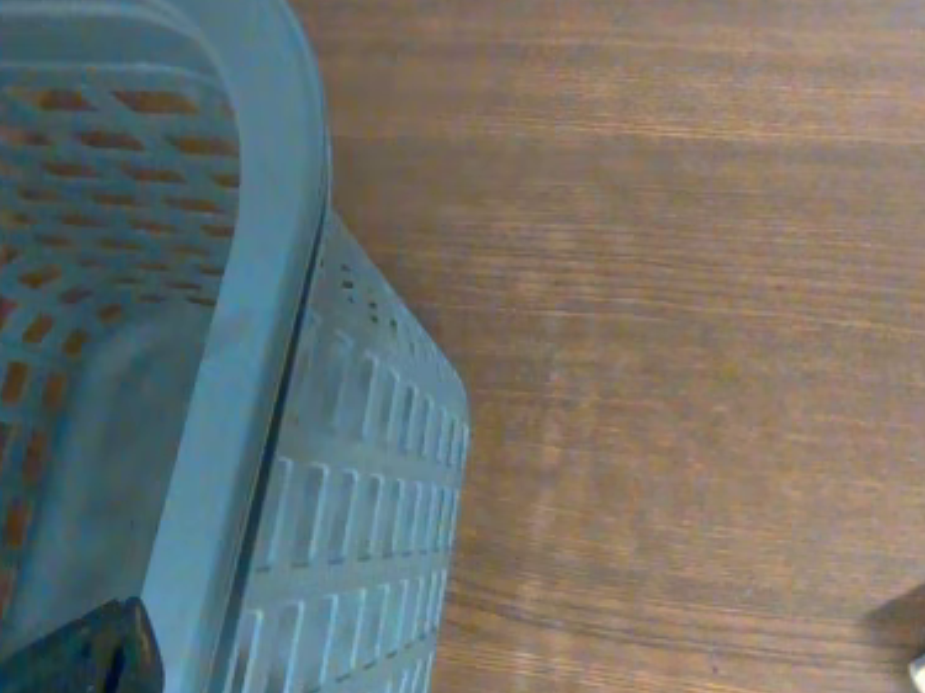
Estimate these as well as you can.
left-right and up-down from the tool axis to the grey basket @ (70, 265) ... Left by 239 mm, then down by 60 mm.
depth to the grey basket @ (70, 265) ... 389 mm.
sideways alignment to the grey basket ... Left by 239 mm.
